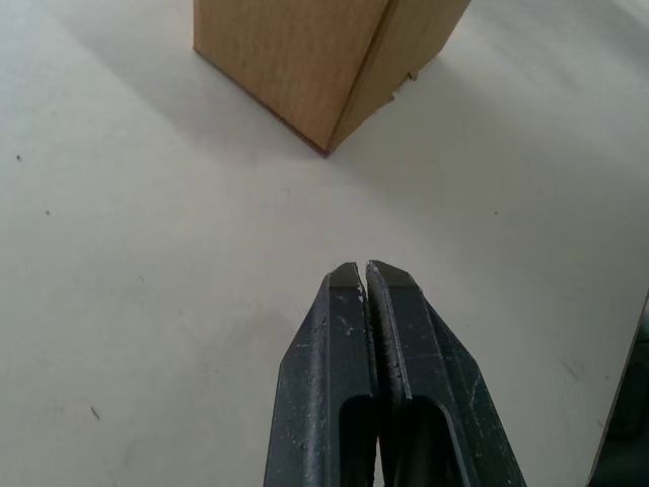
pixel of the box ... (325, 61)
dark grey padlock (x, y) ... Not visible
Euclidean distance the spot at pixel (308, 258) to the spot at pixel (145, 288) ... 4.6 centimeters
